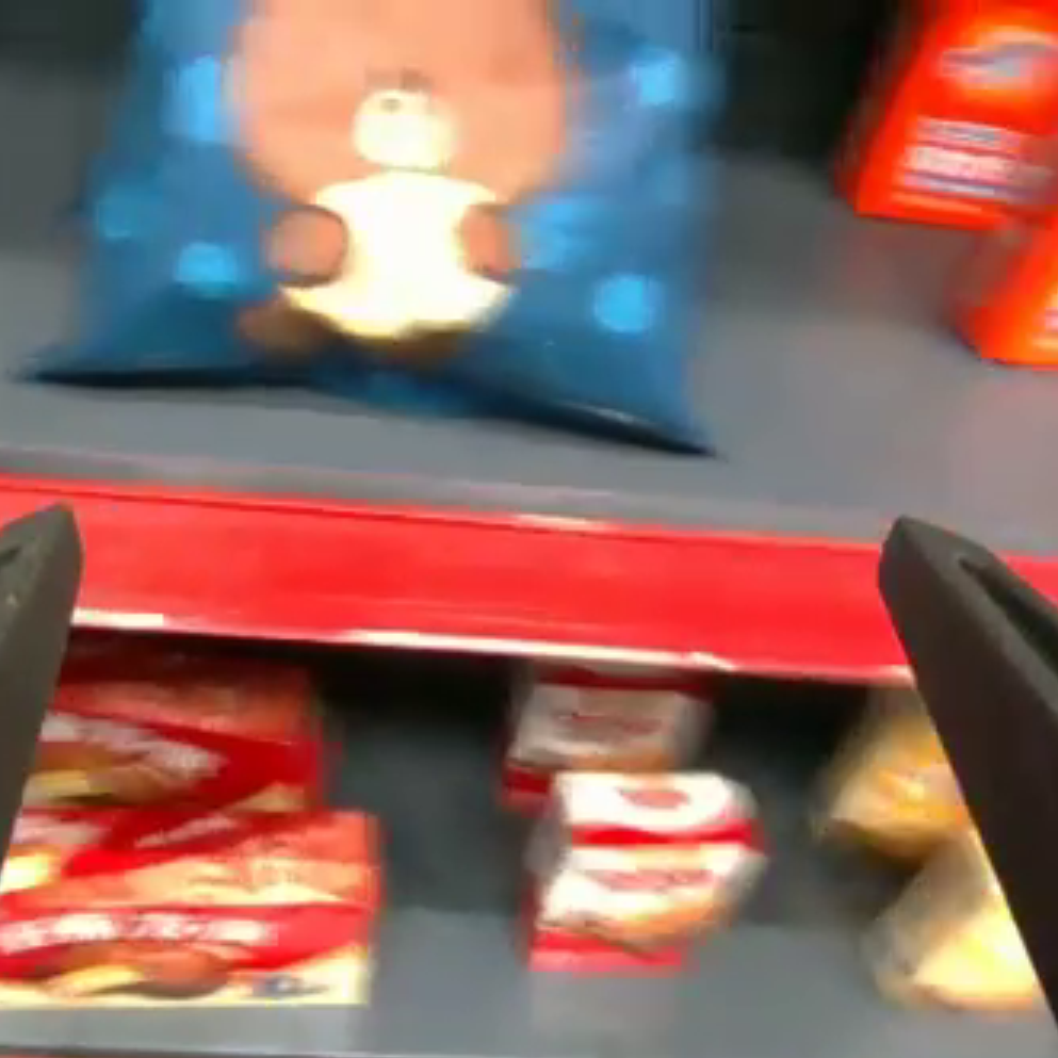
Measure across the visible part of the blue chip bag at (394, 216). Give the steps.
Real size: about 16.6 cm
Opposite edges: (89, 208), (699, 225)
Apparent size = sqrt((699 - 89)^2 + (225 - 208)^2) = 610 px
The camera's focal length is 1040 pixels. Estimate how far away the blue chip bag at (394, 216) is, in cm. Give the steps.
Distance = focal length * real size / apparent size = 1040 * 16.6 / 610 = 28.3 cm
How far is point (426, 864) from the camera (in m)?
0.685
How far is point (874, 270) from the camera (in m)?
0.421
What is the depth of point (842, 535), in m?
0.310
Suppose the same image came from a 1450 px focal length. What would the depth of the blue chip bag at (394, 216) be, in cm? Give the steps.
Distance = focal length * real size / apparent size = 1450 * 16.6 / 610 = 39.5 cm
